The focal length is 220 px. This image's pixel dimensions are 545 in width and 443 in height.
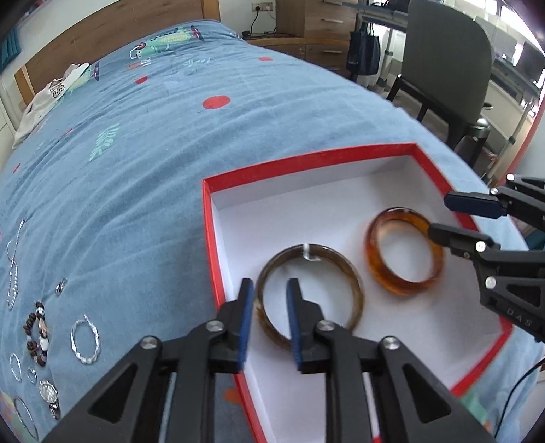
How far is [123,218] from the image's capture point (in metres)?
0.172

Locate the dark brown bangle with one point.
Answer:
(354, 283)

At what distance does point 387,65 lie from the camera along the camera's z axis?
115.1 centimetres

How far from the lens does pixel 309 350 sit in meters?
0.069

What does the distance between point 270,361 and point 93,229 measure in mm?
204

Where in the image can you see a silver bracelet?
(85, 340)

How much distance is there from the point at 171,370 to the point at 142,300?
0.090 meters

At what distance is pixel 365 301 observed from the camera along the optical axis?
0.136 meters

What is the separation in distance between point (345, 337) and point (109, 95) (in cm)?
73.0

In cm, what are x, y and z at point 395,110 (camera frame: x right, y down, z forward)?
(21.8, -19.8, 30.2)

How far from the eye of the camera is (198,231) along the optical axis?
0.548 feet

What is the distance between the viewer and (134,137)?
253mm

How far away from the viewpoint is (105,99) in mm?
394

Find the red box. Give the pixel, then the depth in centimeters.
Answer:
[206,216], 13.4 centimeters

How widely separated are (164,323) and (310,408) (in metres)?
0.114

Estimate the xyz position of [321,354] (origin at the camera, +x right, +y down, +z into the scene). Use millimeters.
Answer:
(18, 48, 67)

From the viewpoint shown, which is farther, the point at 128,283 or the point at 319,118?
the point at 319,118

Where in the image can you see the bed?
[132, 173]

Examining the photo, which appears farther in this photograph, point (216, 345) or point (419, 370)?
point (216, 345)

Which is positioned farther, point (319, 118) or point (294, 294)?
point (319, 118)

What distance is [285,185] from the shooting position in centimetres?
17.5
